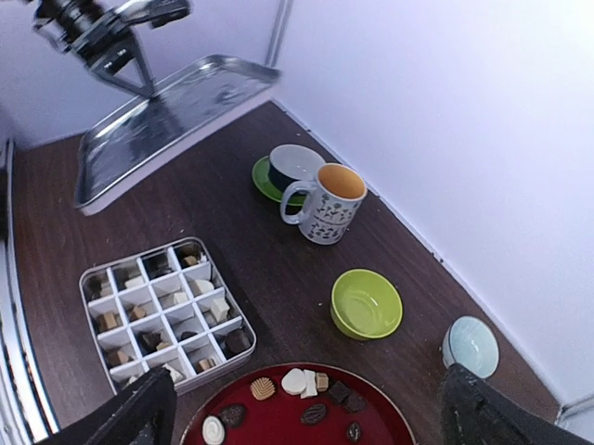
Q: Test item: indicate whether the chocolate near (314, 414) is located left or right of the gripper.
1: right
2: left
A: 1
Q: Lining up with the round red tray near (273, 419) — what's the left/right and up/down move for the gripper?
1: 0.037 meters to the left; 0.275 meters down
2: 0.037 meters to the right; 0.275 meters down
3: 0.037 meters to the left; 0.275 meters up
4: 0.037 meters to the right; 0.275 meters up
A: 1
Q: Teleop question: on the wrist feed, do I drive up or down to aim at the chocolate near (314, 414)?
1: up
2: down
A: 2
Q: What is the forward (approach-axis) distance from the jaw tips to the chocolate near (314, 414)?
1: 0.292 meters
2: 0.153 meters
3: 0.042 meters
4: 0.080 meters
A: 2
